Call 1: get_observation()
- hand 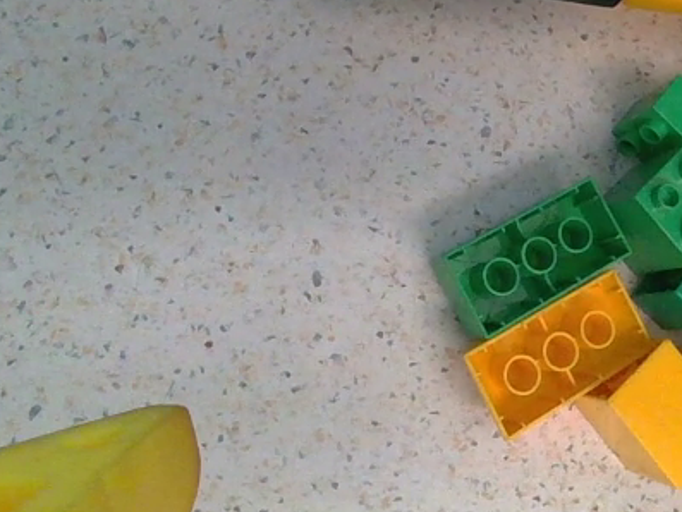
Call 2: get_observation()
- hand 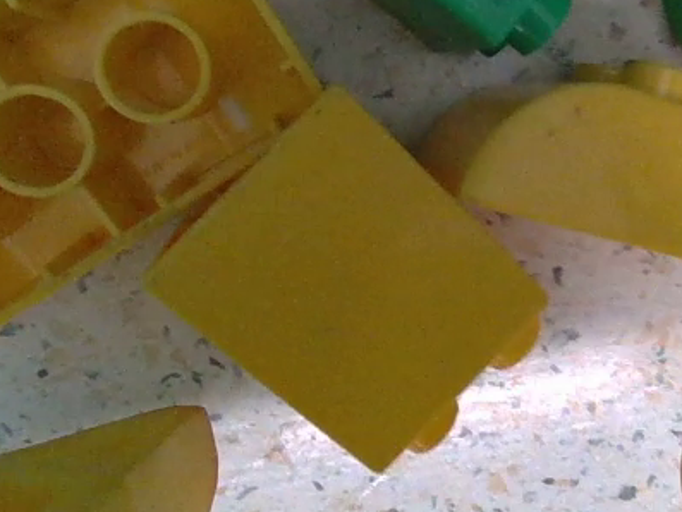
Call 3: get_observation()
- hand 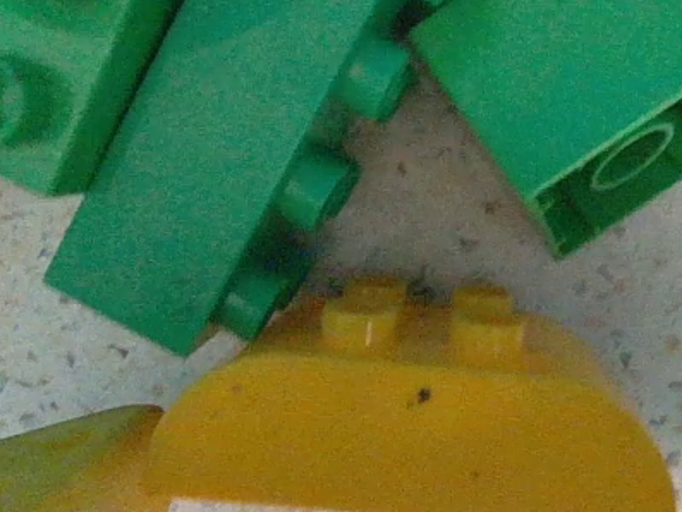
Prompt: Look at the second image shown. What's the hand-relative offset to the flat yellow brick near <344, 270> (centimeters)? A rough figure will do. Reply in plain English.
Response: The fingertips need to go 1 centimeter left, 3 centimeters up and 0 centimeters back.

